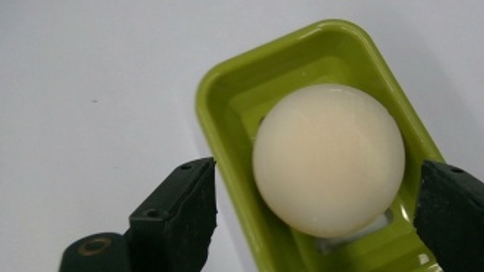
The cream round soap: how wide?
1. 6.5 cm
2. 9.2 cm
1.
